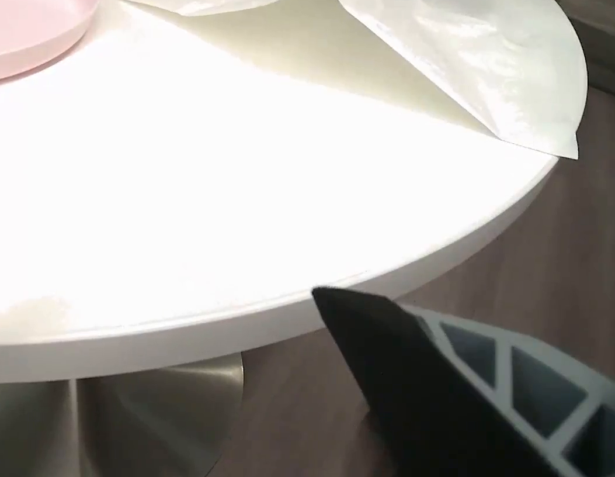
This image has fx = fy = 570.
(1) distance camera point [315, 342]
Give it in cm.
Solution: I'd estimate 114 centimetres.
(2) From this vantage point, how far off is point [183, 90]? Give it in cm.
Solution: Its depth is about 28 centimetres.
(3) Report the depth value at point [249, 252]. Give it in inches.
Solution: The camera is 8 inches from point [249, 252].
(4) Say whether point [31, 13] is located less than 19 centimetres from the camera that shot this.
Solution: no
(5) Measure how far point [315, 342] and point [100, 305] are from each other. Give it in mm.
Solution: That's roughly 984 millimetres.
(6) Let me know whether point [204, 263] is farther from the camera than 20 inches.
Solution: no
